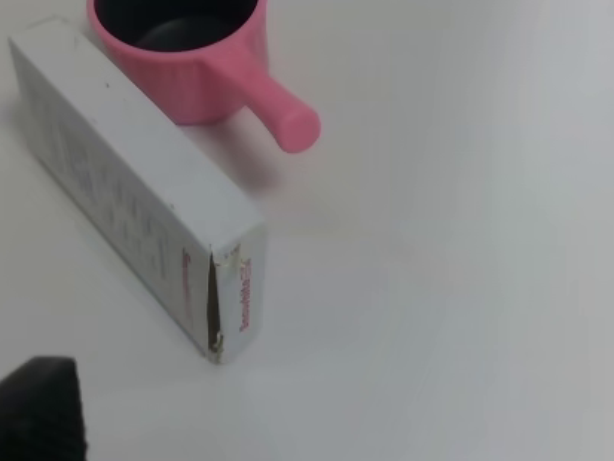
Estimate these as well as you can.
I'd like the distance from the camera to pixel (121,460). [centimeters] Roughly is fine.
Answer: 37 centimeters.
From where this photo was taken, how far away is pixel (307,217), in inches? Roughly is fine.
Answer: 17 inches.
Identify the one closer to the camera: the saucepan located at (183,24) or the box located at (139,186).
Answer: The box.
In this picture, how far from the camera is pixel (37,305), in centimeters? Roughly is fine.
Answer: 41 centimeters.
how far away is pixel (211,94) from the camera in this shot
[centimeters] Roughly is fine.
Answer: 44 centimeters.
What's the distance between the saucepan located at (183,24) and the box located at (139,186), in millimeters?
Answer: 183 millimeters.
